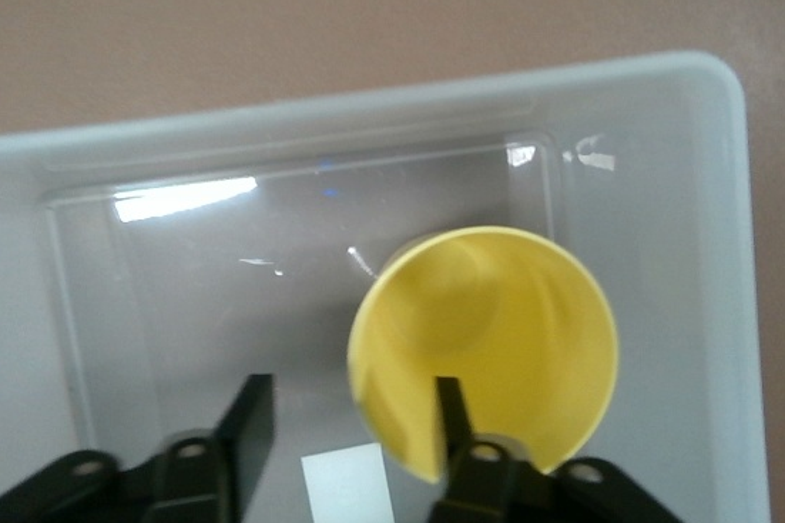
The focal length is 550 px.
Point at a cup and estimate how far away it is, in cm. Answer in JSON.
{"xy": [497, 339], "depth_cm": 22.1}
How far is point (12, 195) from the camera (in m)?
0.204
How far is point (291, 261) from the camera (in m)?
0.234
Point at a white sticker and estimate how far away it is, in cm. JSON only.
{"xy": [349, 496], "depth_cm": 24.4}
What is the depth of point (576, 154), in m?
0.228
